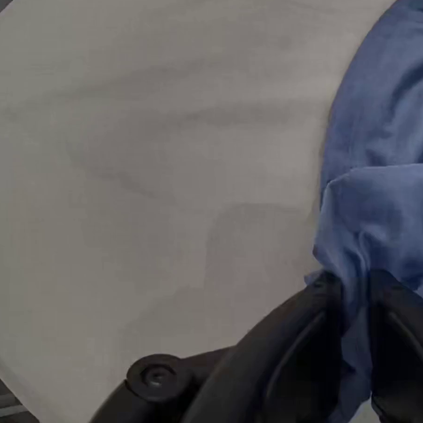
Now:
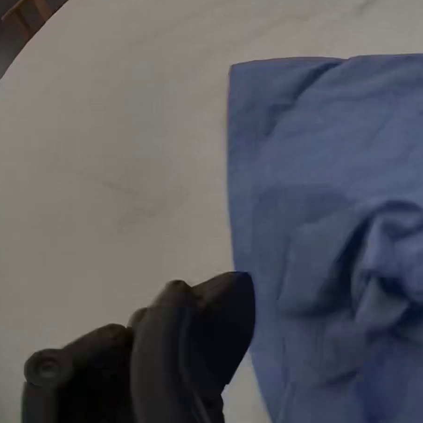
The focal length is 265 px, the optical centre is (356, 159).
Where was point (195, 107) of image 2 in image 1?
out of view
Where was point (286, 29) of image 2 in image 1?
out of view
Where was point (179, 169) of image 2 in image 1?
out of view
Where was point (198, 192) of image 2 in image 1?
out of view
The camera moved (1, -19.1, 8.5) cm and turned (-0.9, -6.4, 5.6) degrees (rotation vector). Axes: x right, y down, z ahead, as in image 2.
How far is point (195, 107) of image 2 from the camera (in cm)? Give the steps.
Same point in image 1: out of view, so can't triangulate
Estimated depth ≈ 18.6 cm
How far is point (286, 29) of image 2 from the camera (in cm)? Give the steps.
Same point in image 1: out of view, so can't triangulate
Estimated depth ≈ 24.2 cm
